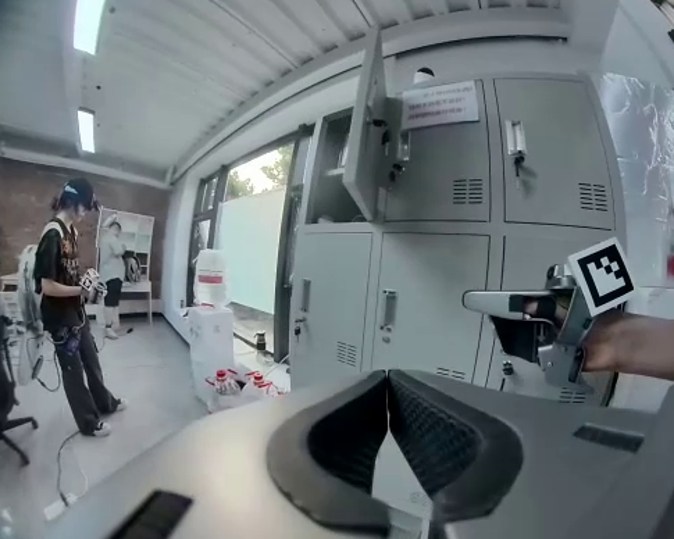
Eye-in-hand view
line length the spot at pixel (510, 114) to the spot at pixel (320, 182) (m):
0.580
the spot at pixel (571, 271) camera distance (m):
0.129
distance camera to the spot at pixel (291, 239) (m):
1.750
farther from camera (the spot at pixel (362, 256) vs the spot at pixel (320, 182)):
spot at pixel (320, 182)
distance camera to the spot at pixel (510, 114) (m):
0.329
